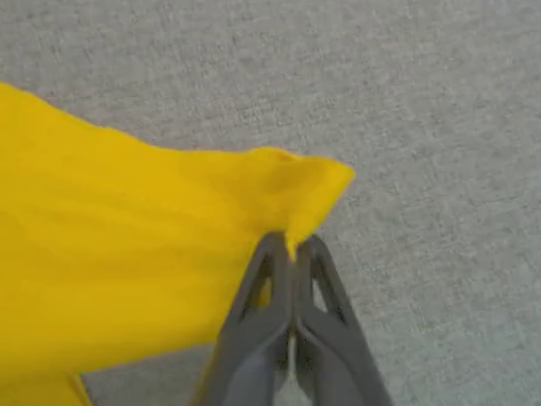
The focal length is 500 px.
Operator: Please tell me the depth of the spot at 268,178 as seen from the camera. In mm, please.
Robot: 129 millimeters
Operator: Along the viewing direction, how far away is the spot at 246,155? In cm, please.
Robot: 13.0 centimeters
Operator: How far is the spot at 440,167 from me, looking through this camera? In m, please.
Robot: 0.139 meters
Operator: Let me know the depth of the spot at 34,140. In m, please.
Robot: 0.127 meters
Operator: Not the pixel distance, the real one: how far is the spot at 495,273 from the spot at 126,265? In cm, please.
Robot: 9.7 centimeters
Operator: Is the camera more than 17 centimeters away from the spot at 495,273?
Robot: no
